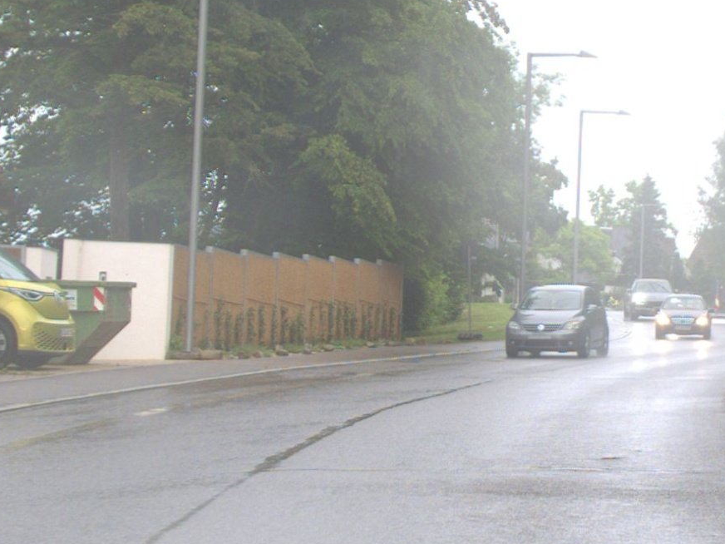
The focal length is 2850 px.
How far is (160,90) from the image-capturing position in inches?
2324

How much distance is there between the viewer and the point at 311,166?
7145cm

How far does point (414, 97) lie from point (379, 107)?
83 centimetres

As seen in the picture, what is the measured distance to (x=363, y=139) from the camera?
64201 millimetres

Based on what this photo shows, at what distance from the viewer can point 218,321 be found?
5055 centimetres

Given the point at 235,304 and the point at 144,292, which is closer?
the point at 144,292

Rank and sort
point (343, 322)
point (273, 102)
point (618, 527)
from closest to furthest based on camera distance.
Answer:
point (618, 527), point (343, 322), point (273, 102)

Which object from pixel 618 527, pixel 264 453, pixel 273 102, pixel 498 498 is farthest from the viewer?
pixel 273 102

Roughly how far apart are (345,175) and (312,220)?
3607mm

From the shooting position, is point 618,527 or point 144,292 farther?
point 144,292

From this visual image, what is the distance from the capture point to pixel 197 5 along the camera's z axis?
59.6 metres

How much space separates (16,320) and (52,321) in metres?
0.54

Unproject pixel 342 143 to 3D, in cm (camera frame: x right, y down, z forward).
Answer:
(-43, -288, 6414)

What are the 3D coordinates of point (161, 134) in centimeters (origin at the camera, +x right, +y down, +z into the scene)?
(-476, -324, 6770)

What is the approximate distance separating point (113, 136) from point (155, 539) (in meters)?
54.3

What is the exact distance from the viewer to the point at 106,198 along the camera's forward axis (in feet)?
235

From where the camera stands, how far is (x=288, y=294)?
182 ft

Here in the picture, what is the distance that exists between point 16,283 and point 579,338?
23.7m

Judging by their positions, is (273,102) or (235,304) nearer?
(235,304)

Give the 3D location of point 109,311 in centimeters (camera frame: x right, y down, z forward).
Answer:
(-374, 58, 4217)

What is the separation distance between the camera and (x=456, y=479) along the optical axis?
2011 cm

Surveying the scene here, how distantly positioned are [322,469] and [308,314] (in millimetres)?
35998

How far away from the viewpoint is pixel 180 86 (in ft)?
194
